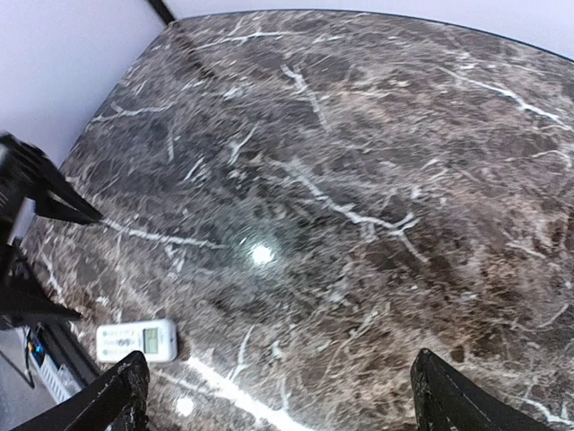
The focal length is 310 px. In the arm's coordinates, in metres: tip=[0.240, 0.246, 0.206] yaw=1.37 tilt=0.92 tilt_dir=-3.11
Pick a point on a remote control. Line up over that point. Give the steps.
Remote control: at (136, 341)
Going straight down, the gripper lands at: (343, 356)
Error right in the picture ≈ -0.236 m
Error up in the picture ≈ 0.008 m
Picture right, in the arm's axes = (cos(yaw), sin(yaw)) = (cos(1.37), sin(1.37)) = (0.199, 0.980)
Picture up, in the arm's axes = (-sin(yaw), cos(yaw)) = (-0.980, 0.199)
Move = error right × picture right + error up × picture up = -0.236 × (0.199, 0.980) + 0.008 × (-0.980, 0.199) = (-0.055, -0.230) m
Target = tip + move = (0.240, 0.246) + (-0.055, -0.230) = (0.185, 0.016) m
Distance to move = √((-0.055)² + (-0.230)²) = 0.236 m
Lined up before moving (within 0.02 m)? 0.236 ≥ 0.02, so no
